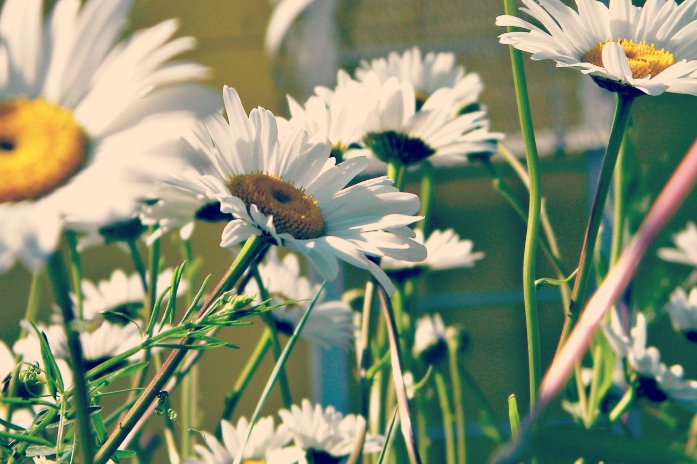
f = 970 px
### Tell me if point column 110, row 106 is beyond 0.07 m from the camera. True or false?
True

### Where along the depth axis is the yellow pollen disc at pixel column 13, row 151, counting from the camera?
Around 13.0 cm

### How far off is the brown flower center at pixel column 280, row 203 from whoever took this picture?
Around 18.7 cm

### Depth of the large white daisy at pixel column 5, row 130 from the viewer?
Around 13.3 cm

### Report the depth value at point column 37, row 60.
Around 14.3 cm

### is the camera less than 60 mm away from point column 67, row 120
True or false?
False

